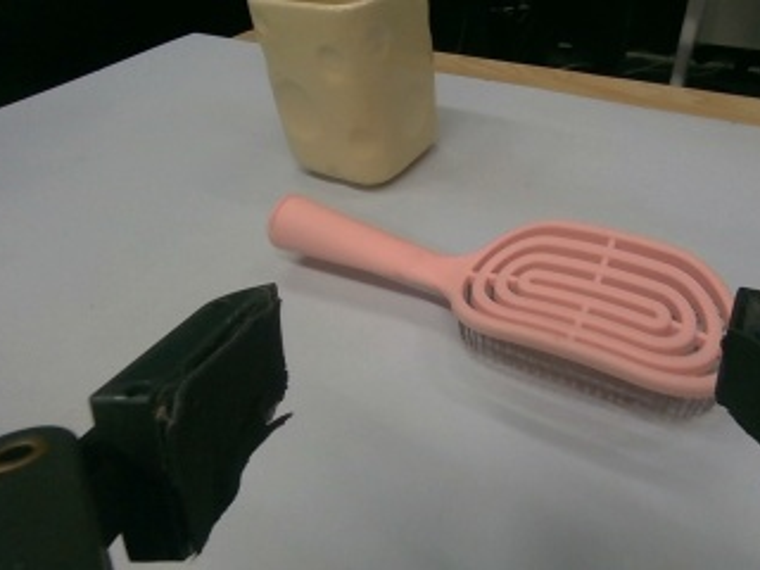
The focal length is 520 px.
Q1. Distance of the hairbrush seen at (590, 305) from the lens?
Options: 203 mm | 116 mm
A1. 203 mm

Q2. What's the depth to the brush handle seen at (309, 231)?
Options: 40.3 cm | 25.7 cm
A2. 25.7 cm

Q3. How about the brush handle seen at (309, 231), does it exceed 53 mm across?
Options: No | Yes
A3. No

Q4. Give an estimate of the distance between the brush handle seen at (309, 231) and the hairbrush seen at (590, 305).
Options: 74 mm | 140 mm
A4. 140 mm

